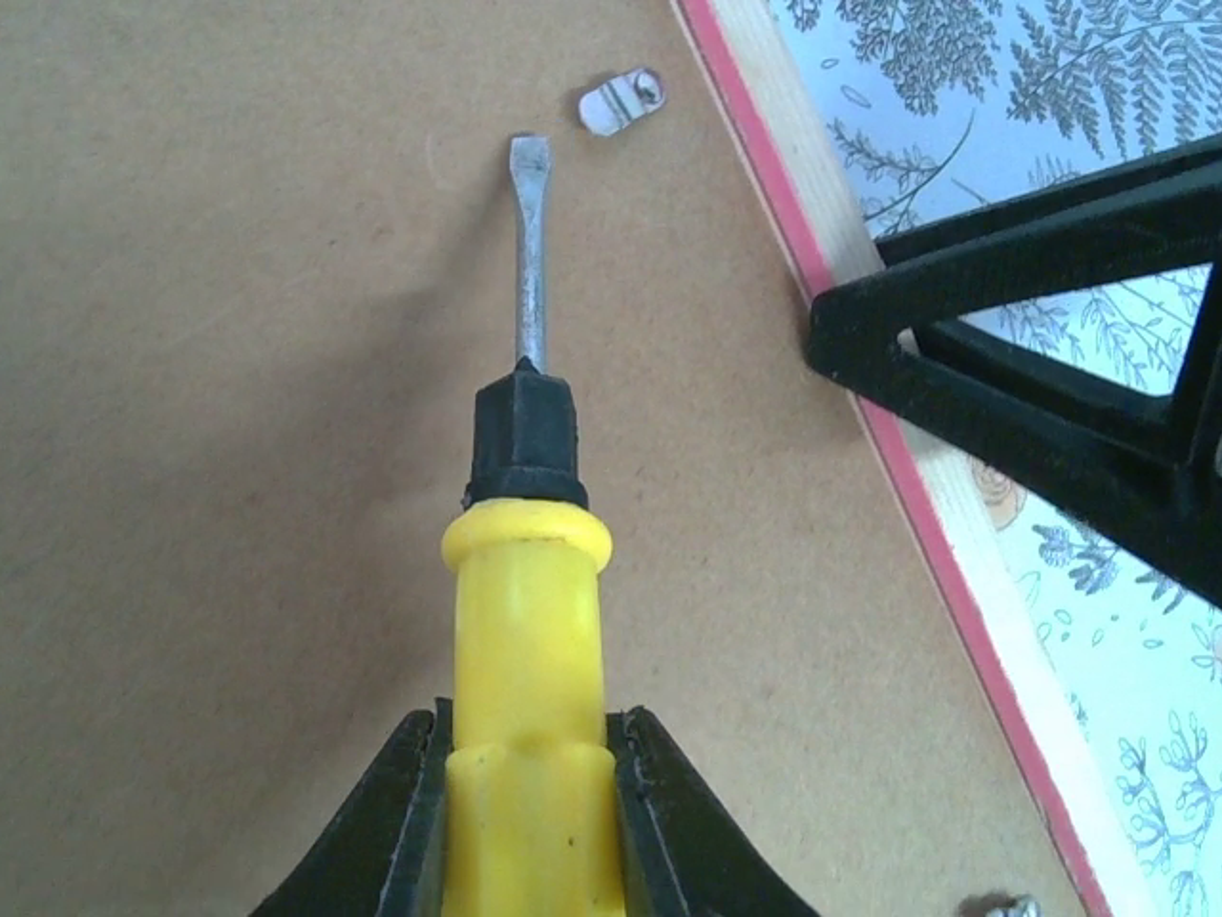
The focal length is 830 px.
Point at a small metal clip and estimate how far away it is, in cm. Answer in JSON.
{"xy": [625, 96], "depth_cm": 14.0}
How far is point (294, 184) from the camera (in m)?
0.115
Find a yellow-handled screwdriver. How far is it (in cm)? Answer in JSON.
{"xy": [535, 845], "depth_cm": 7.0}
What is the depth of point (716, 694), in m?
0.137
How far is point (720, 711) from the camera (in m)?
0.137
